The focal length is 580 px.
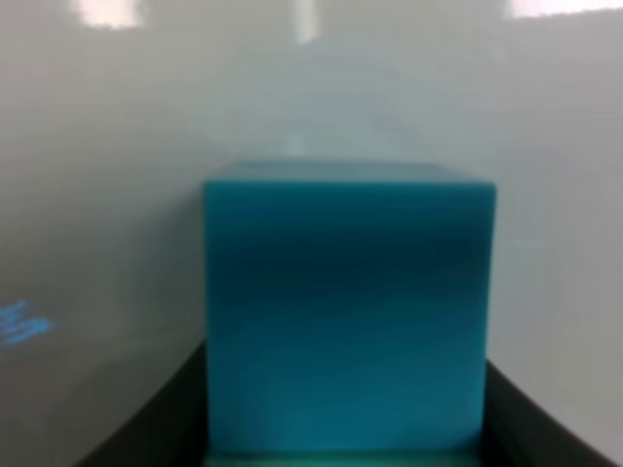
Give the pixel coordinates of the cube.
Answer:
(346, 311)

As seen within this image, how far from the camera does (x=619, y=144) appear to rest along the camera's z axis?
0.459 m

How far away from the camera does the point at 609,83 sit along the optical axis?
0.447 meters

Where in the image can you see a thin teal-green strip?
(341,457)

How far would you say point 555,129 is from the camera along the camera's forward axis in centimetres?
45.4

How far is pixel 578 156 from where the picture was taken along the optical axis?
461 mm

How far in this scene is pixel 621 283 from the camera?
0.487 meters
